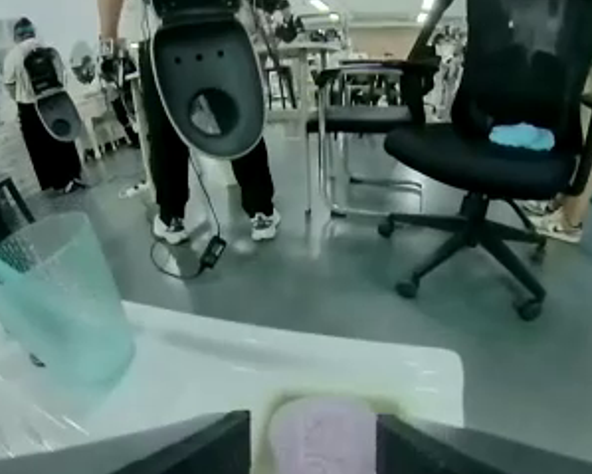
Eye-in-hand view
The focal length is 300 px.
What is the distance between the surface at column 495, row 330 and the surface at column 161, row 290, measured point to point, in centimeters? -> 112.8 cm
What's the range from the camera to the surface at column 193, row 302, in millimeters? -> 980 mm
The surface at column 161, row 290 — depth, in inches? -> 41.5 in
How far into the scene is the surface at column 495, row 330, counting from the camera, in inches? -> 28.9 in
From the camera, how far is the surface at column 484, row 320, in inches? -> 30.4 in
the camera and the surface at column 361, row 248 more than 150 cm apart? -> No
